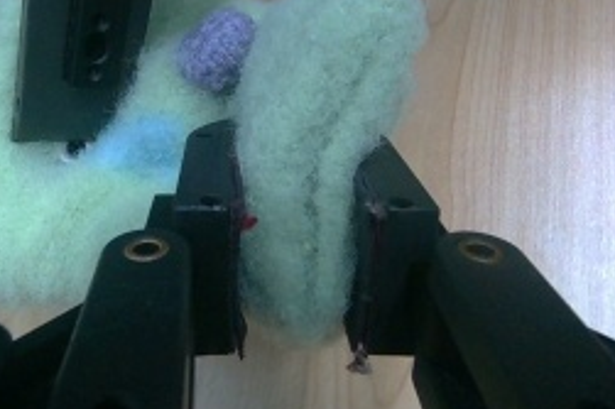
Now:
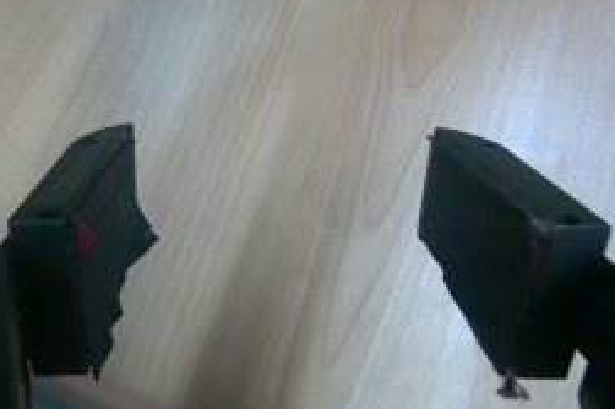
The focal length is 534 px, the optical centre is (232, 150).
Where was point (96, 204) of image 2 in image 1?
on the gripper
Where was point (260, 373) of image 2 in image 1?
out of view
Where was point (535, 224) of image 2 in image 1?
on the gripper
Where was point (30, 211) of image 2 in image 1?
on the gripper
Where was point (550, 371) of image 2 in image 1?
on the gripper
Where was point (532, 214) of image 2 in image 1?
on the gripper
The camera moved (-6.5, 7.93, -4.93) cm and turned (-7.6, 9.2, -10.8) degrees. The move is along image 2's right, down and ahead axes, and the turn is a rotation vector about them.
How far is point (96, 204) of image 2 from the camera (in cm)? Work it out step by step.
In image 1: it moves with the camera, so can't triangulate
Estimated depth ~ 7.8 cm
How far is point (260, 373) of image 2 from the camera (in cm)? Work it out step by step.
In image 1: out of view, so can't triangulate
Estimated depth ~ 18.0 cm
